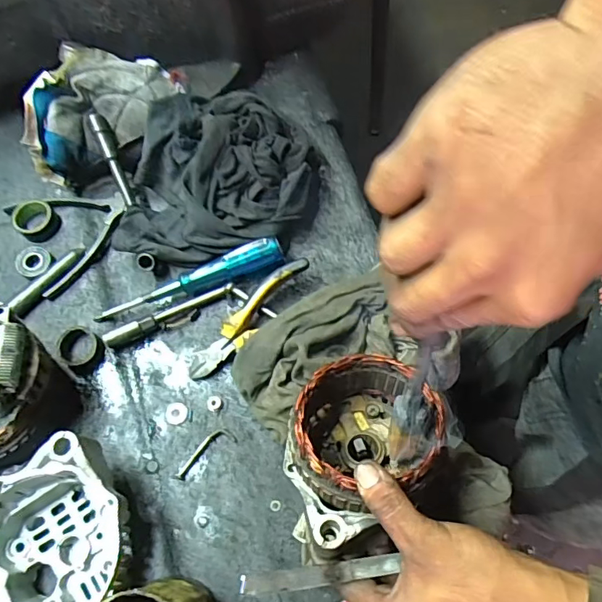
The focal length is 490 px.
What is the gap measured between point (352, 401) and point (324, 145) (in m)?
0.313

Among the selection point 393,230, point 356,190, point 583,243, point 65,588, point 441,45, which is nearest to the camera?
point 583,243

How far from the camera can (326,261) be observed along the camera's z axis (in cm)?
53.5

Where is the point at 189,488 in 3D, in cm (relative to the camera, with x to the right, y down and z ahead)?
(-10.1, 17.4, 44.3)

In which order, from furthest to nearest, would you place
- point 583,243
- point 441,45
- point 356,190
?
1. point 441,45
2. point 356,190
3. point 583,243

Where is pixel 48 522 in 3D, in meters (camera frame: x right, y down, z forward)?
(-0.220, 0.197, 0.433)

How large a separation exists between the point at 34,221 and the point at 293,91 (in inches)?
12.88

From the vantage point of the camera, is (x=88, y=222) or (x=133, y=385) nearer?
(x=133, y=385)

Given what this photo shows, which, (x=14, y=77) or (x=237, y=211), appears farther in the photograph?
(x=14, y=77)

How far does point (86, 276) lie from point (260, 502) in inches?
11.80

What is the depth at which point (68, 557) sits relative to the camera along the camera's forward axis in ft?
1.348

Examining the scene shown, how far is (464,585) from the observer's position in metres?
0.258

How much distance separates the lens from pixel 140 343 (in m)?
0.515

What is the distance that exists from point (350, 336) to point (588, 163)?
32.7 cm

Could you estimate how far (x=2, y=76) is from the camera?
0.592 meters

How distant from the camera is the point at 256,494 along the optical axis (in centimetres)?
43.9

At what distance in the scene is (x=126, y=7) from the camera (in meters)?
0.544

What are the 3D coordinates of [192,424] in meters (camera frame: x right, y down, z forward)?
(-0.102, 0.121, 0.470)

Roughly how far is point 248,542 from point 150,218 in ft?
1.131

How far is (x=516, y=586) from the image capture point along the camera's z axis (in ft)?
0.831

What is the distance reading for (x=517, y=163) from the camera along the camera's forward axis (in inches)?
6.15

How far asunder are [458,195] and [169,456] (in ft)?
1.274
